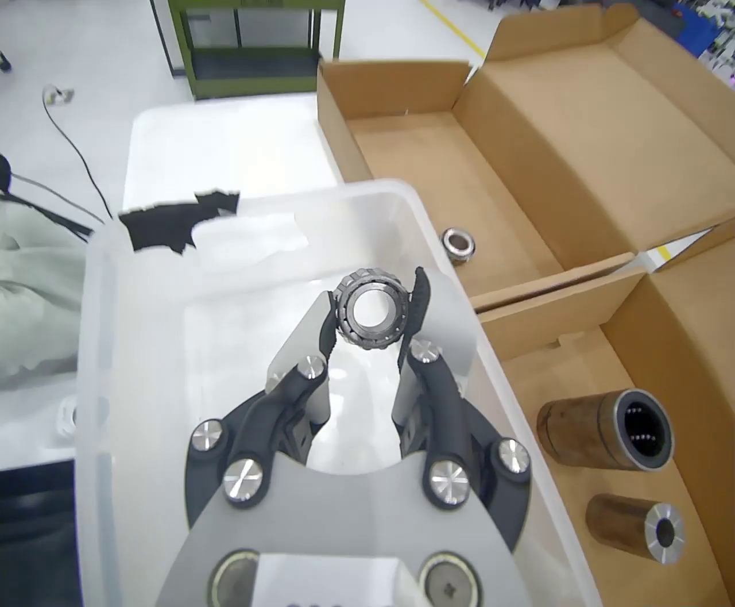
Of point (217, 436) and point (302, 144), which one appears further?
point (302, 144)

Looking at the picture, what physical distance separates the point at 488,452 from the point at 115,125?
173.0cm

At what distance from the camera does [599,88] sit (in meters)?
0.312

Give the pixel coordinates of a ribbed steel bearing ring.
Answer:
[371,314]

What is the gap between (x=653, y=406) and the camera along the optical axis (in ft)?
0.539

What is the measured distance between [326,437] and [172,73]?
191.1 cm

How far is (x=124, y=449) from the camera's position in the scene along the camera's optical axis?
0.418ft

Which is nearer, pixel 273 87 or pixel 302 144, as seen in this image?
pixel 302 144

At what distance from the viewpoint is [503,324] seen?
0.191m

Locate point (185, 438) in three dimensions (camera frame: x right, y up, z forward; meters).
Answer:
(-0.122, -0.101, 0.189)

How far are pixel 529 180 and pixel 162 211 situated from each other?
0.358 m

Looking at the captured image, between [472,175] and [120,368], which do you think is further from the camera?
[472,175]

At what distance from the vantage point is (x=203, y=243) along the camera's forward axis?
7.07 inches

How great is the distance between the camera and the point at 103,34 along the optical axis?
1469 millimetres

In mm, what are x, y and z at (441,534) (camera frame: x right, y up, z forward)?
(16, -45, 49)

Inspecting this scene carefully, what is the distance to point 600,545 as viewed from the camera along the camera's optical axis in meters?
0.185

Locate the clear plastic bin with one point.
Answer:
(98, 344)

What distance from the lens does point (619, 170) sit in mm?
266

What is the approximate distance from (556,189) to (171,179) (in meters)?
0.415
